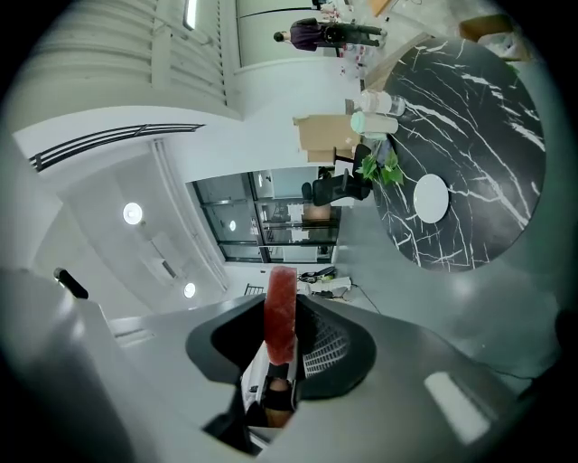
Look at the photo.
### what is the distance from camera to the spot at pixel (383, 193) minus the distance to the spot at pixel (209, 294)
-15.5 ft

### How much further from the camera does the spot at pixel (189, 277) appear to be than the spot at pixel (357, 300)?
6.2 ft

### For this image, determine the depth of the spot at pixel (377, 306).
5.4 ft

